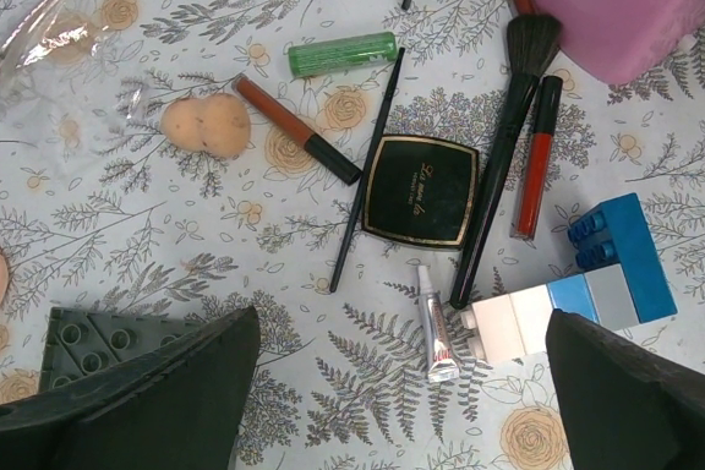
> In a horizontally flipped copy of this image, which side of the small silver tube at <444, 371> would the green tube at <337, 55> be on, right or left?
right
> Suppose the small silver tube at <444, 371> and the green tube at <337, 55> swapped positions. From the camera's view, which side of the small silver tube at <444, 371> would the green tube at <337, 55> sit on, right or left?
right
> If your eyes travel up the frame, which of the black compact or the green tube at <337, 55> is the final one they meet?
the green tube
